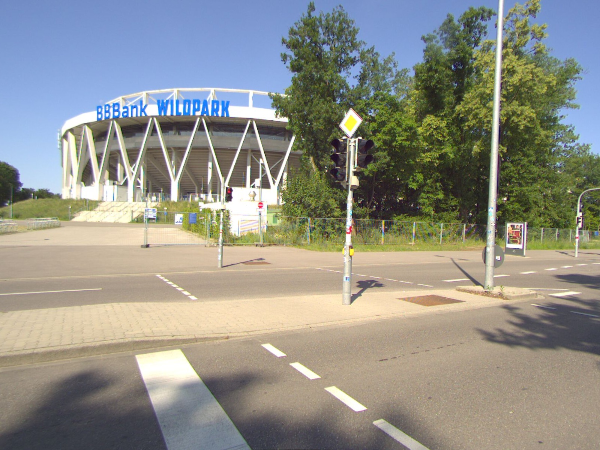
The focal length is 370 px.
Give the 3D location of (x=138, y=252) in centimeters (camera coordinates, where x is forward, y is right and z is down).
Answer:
(1706, -751, 123)

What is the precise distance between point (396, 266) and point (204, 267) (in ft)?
25.3

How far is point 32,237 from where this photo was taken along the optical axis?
22.1m

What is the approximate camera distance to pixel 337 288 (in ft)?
28.9

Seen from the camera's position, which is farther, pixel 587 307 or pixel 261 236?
pixel 261 236

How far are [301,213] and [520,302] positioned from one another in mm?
20386

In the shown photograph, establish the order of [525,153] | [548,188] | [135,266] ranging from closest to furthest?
[135,266] → [525,153] → [548,188]

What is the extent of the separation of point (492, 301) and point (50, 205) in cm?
7872

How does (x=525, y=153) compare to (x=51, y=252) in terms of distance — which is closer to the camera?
(x=51, y=252)

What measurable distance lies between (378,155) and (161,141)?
5729 cm

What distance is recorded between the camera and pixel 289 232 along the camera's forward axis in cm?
2642

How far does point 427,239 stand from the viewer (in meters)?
32.5

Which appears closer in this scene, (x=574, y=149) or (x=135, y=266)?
(x=135, y=266)

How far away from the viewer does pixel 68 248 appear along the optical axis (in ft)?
56.4

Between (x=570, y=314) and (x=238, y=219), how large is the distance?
28.0m

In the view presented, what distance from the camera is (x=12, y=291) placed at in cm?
809

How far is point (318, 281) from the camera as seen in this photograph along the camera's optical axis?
1018cm

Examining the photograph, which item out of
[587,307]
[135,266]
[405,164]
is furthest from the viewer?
[405,164]

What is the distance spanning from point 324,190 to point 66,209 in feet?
177

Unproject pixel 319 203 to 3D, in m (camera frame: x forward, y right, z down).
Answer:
(27.69, 1.47, -1.51)

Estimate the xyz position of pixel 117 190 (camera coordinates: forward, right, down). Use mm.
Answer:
(79103, -39299, -7114)

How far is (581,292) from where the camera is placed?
936 cm

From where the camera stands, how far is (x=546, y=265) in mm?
17672
